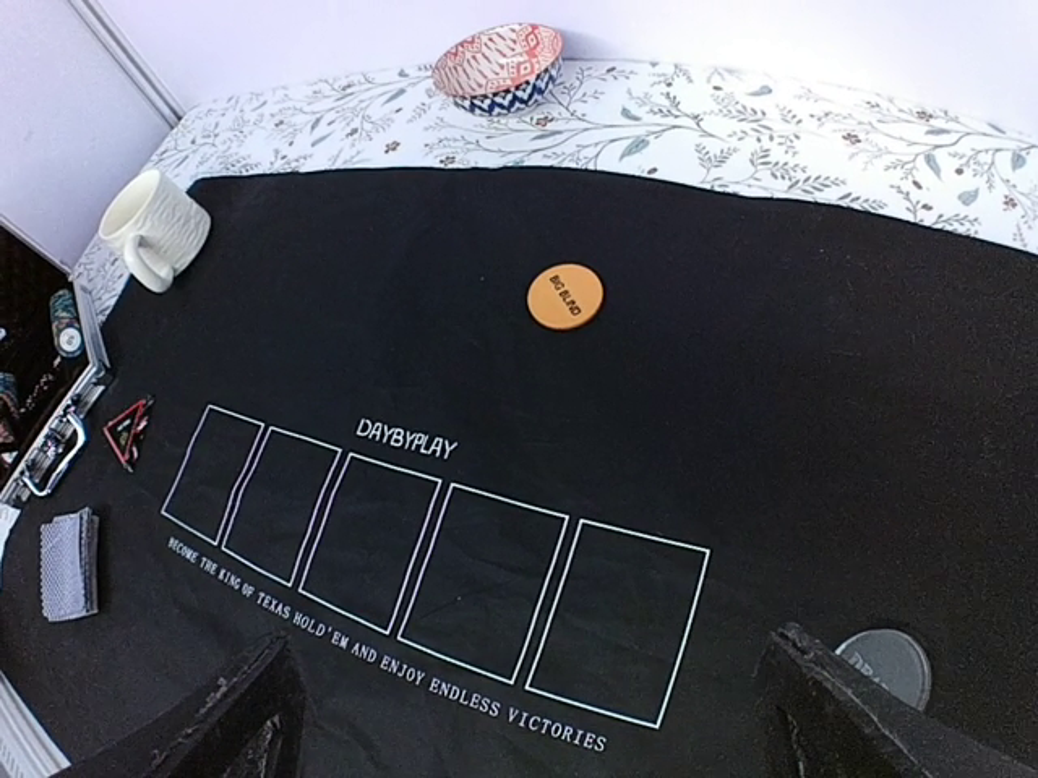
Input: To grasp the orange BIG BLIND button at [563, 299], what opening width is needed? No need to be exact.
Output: 5 centimeters
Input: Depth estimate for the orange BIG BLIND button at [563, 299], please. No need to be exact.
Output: 35 centimeters
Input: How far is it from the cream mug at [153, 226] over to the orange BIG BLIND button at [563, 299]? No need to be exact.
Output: 40 centimeters
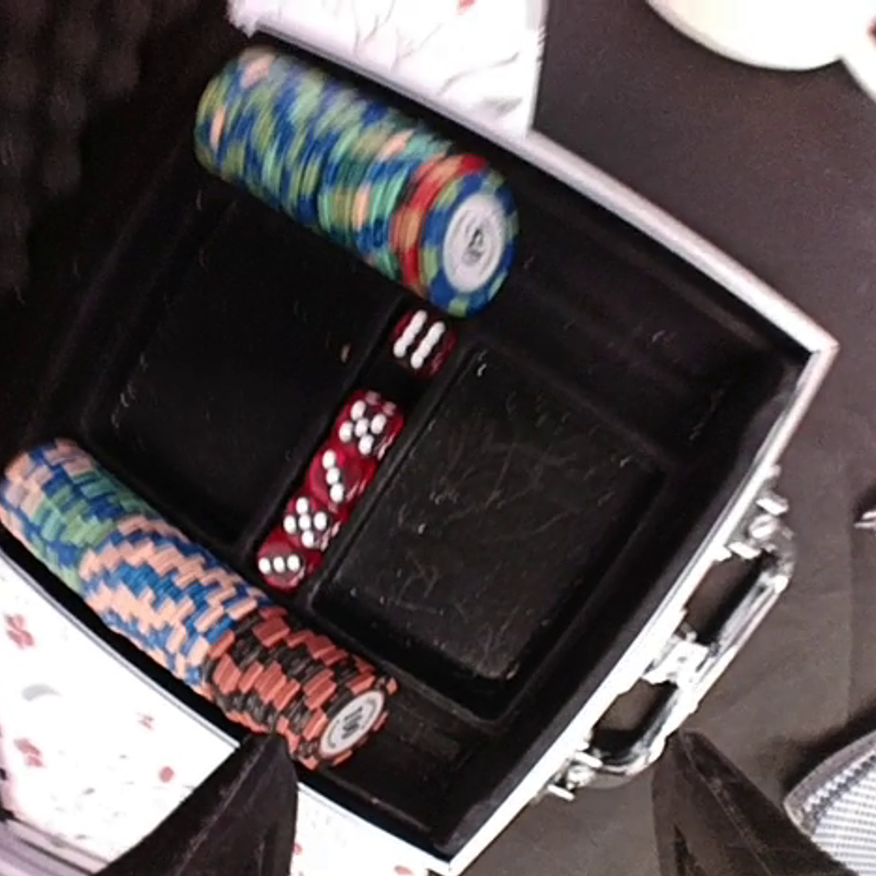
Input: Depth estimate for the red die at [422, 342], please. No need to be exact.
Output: 18 centimeters
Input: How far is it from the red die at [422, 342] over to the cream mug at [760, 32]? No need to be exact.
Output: 15 centimeters
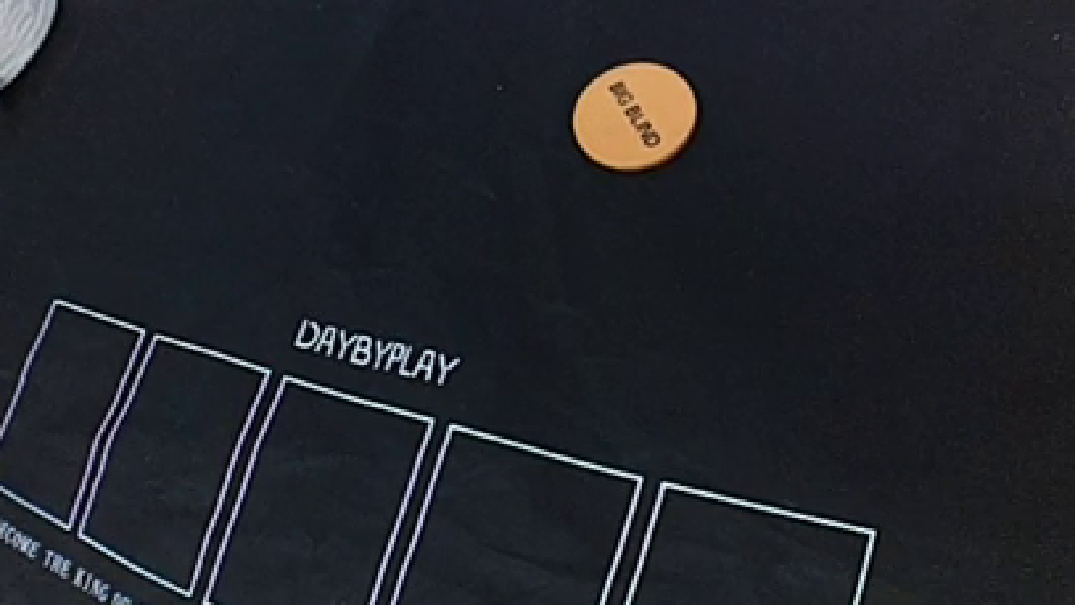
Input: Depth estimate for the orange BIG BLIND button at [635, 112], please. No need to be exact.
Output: 35 centimeters
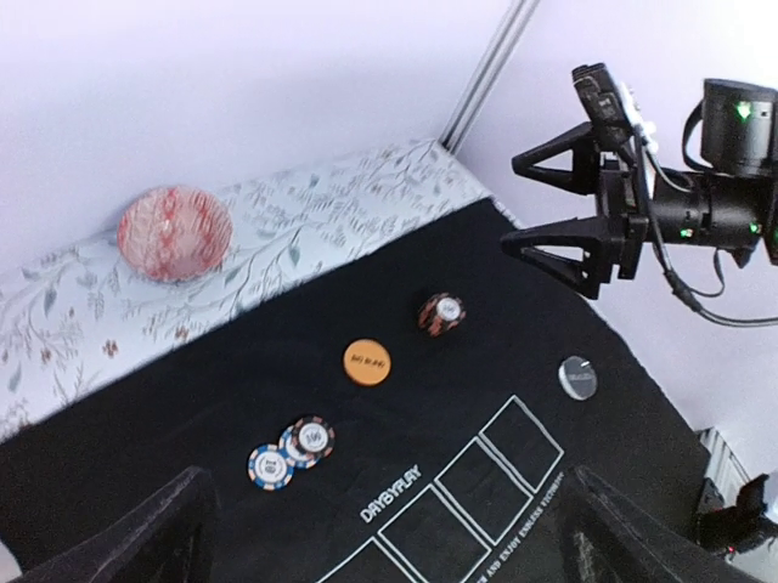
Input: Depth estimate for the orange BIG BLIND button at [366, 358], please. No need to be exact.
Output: 42 centimeters
